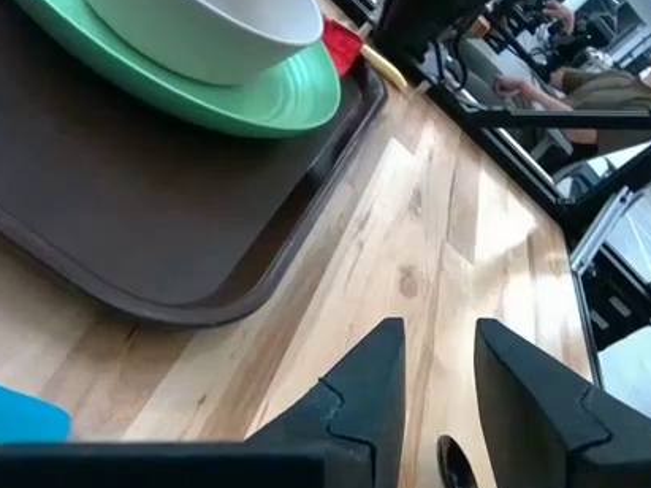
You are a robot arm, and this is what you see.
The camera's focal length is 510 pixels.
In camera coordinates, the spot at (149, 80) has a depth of 28.6 centimetres.
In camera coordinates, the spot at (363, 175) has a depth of 46.4 centimetres.
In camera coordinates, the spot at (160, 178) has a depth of 30.1 centimetres.
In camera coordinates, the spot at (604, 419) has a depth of 6.0 centimetres.
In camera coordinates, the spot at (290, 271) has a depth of 32.5 centimetres.
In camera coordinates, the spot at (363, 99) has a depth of 54.1 centimetres.
